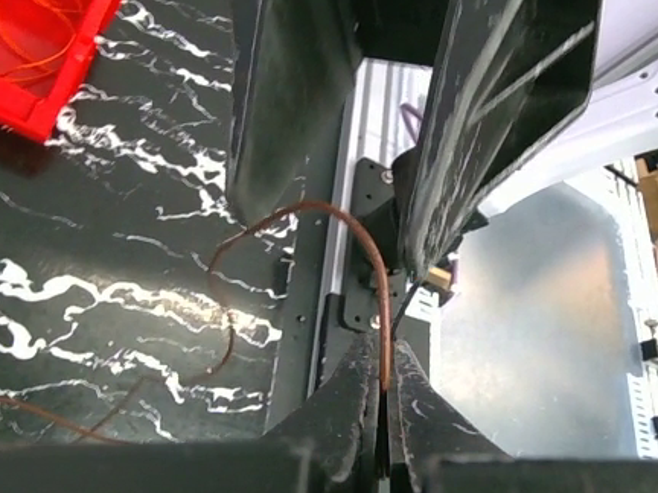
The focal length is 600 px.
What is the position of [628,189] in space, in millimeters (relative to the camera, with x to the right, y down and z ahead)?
(511, -99, 967)

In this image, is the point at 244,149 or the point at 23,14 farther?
the point at 23,14

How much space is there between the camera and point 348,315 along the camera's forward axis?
1.779 ft

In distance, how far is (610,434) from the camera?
691 mm

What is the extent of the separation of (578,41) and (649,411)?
0.759 meters

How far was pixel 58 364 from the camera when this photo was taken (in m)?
0.413

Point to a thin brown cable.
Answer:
(381, 298)

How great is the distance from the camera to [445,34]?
0.128m

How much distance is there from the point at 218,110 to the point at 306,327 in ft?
0.725

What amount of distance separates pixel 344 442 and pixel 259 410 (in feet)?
1.357

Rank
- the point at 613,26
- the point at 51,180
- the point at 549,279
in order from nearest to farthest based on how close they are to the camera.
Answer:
the point at 51,180 < the point at 549,279 < the point at 613,26

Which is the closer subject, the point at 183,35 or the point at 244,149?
the point at 244,149

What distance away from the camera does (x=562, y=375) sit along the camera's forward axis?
0.687 meters

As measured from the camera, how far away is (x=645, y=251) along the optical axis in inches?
35.91

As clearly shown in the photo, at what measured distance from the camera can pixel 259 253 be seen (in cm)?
53.5

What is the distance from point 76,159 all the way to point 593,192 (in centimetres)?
73.5

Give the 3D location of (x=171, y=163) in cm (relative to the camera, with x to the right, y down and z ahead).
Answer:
(-13.2, -7.0, 52.5)

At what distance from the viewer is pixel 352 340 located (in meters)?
0.545
